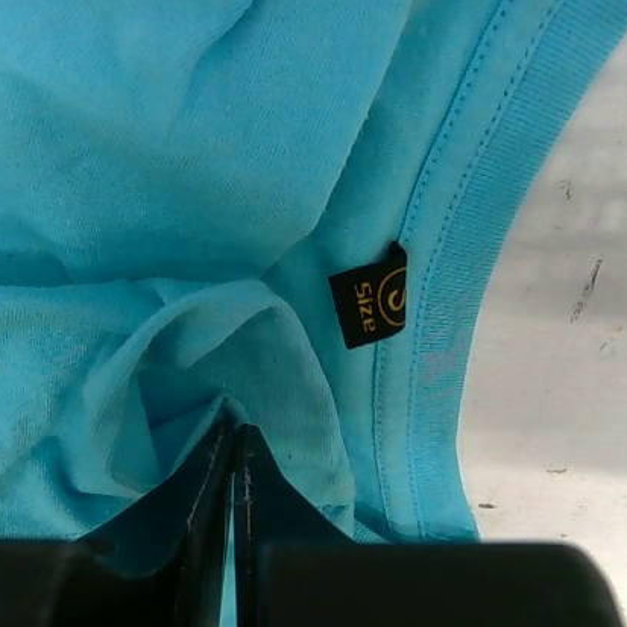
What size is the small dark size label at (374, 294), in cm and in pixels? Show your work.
Real span ~ 1.6 cm
Edge pixels: (366, 266), (386, 337)
Apparent span = sqrt((386 - 366)**2 + (337 - 266)**2) = 74 px
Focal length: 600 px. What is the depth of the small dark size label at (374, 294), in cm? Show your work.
Distance from the camera = focal length * real span / apparent span = 600 * 1.6 / 74 = 13.0 cm
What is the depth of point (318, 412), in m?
0.138
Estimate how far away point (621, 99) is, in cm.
10.8
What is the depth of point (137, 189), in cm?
10.6
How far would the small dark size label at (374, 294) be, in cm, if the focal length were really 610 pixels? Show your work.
Distance from the camera = focal length * real span / apparent span = 610 * 1.6 / 74 = 13.2 cm
